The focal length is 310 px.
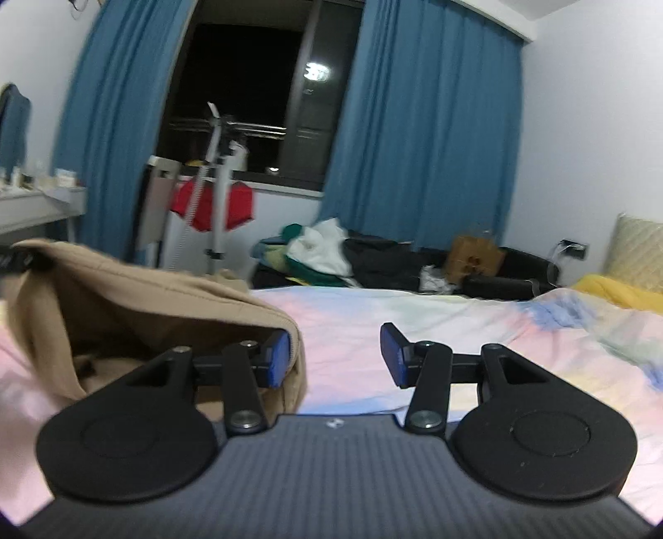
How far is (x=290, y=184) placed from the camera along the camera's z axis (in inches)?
65.37

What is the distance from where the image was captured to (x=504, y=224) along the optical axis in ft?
5.514

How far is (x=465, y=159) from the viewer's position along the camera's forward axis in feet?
5.127

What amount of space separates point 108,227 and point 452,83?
2233 mm

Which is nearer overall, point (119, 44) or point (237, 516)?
point (237, 516)

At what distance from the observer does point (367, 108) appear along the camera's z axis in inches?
57.98

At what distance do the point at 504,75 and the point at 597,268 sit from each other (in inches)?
49.89

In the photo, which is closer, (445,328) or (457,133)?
(445,328)

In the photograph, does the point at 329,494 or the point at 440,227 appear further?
the point at 440,227

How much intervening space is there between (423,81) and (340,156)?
65.7cm

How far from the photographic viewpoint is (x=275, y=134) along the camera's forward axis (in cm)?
178.1

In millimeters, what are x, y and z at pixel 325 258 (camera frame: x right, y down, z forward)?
(-45, -7, 1173)

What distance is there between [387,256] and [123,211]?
1.566 meters

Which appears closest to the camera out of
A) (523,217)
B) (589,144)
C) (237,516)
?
(237,516)

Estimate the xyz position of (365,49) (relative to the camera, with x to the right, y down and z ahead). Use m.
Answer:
(0.152, -1.144, 1.392)

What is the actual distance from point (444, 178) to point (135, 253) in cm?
152.1

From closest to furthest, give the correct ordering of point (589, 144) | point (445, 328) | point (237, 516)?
point (237, 516) < point (445, 328) < point (589, 144)

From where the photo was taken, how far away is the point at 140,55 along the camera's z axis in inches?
52.99

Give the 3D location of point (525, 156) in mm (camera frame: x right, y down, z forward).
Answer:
(1175, -649, 1591)

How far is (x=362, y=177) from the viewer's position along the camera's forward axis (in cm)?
156.8

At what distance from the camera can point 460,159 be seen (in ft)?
5.124

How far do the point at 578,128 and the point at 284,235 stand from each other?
5.622 feet

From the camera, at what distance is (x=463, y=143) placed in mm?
1542
